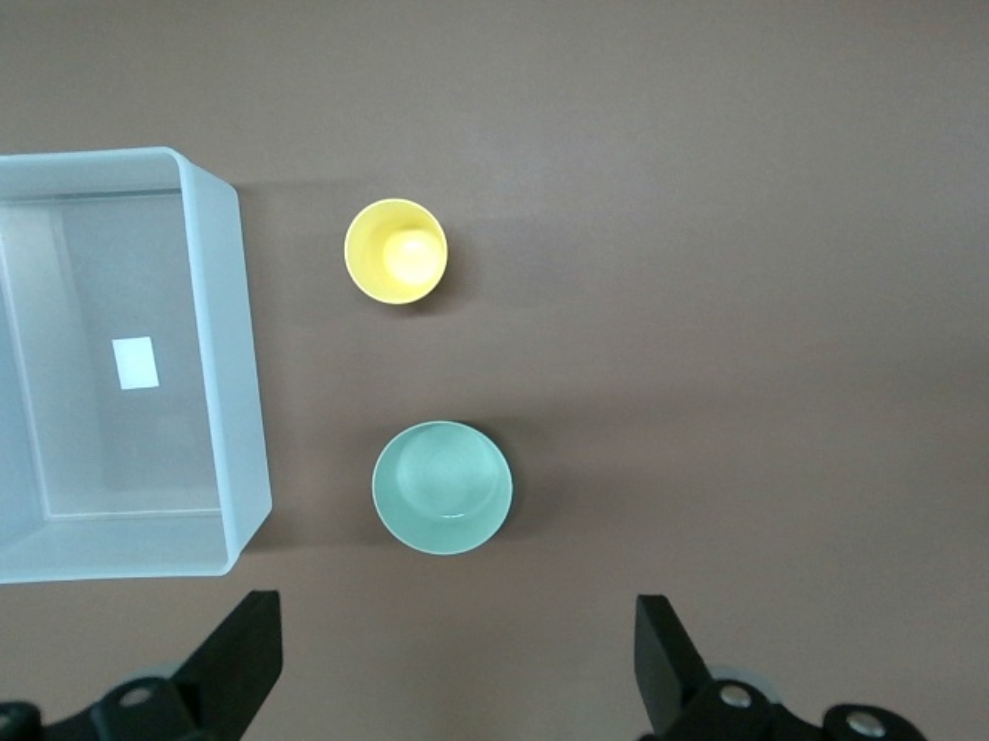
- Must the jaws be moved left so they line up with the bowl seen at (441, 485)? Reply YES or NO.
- YES
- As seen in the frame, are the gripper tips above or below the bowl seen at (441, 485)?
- In the frame, the gripper tips are below the bowl seen at (441, 485).
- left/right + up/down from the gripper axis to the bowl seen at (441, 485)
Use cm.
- Go 4.5cm left and 7.3cm down.
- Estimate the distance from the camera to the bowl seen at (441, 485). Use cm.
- It's 55.9cm away.
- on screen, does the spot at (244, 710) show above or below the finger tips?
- In the picture, the spot at (244, 710) is below the finger tips.
